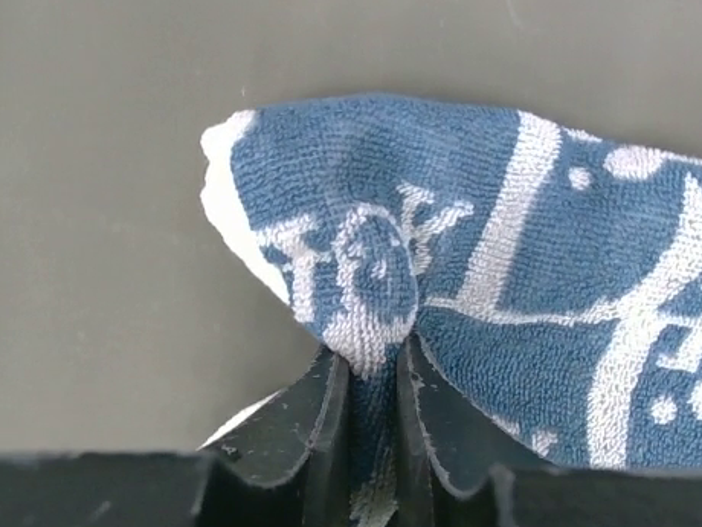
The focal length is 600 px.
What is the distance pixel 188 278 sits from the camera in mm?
156

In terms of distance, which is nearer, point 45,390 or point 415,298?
point 415,298

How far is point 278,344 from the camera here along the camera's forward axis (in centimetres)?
15.7

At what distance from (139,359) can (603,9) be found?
0.15 meters

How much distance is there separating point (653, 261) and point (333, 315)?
7.7 cm

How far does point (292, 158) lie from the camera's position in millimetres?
119

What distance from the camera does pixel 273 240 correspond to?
0.12 metres

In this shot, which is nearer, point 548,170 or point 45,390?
point 548,170

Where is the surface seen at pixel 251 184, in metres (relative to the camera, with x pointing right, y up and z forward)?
(-0.019, 0.016, 0.119)

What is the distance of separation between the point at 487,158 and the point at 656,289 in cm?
5.1

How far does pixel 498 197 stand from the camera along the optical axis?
0.441ft

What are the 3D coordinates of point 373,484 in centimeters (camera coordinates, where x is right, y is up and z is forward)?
(0.5, -4.5, 12.1)

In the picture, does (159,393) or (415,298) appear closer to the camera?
(415,298)

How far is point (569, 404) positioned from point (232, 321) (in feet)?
0.28

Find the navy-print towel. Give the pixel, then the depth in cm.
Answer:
(589, 272), 13.6 cm

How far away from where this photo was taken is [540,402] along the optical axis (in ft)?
0.46

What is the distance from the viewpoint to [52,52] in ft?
0.50

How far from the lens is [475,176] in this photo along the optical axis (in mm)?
133
